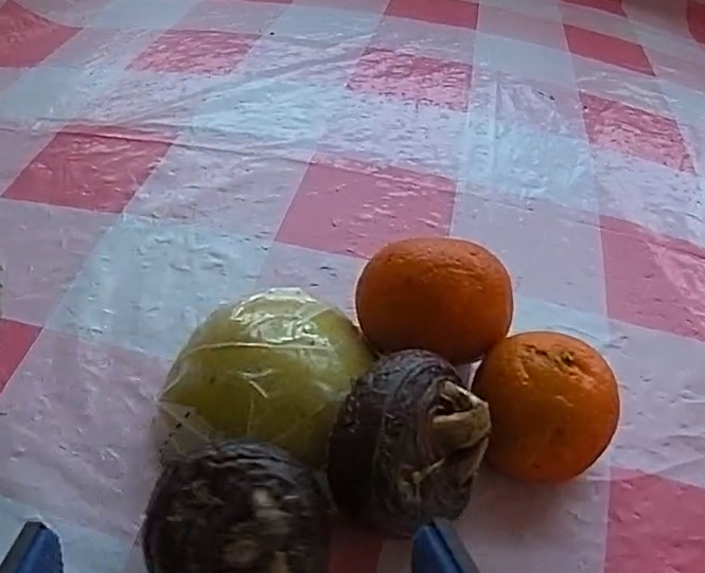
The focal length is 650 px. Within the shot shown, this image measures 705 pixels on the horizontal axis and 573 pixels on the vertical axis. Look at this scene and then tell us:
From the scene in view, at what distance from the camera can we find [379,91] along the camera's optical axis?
29.8 centimetres

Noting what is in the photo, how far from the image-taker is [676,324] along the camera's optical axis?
20.6 centimetres

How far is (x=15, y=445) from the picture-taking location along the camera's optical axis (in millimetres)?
154

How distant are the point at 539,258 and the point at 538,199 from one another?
3.5cm

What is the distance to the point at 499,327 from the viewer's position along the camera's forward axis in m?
0.162

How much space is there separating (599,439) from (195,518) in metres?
0.094

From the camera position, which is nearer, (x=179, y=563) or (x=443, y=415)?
(x=179, y=563)

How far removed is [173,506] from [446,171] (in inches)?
7.04

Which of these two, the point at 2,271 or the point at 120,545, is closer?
the point at 120,545

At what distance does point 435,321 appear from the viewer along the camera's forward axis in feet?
0.520

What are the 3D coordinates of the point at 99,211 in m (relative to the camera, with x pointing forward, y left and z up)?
(0.225, 0.091, 0.029)

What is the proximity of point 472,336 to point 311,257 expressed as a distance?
7.3 cm

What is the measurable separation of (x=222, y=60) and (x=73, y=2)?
136 mm

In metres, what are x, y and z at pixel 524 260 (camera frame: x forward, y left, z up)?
(0.221, -0.059, 0.010)

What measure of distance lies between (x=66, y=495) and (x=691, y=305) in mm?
211

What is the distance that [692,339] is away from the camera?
0.201 meters

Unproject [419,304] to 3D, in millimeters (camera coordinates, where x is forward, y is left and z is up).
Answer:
(159, -16, -4)

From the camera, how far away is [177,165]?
247 mm

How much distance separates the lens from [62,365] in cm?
17.4

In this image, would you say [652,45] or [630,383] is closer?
[630,383]

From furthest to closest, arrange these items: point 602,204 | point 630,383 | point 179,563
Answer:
point 602,204, point 630,383, point 179,563

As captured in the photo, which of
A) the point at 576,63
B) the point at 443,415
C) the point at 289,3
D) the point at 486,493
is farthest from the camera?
the point at 289,3

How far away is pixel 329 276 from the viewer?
20.8 cm
